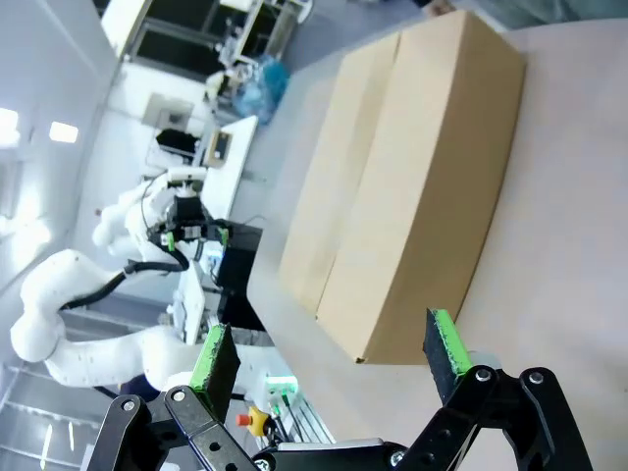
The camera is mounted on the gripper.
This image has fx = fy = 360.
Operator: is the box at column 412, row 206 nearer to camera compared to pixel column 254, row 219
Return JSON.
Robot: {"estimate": true}
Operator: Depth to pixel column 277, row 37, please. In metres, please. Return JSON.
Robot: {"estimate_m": 3.886}
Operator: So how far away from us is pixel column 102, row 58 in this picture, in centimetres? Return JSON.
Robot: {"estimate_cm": 306.9}
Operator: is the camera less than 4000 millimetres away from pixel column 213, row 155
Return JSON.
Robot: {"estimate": true}
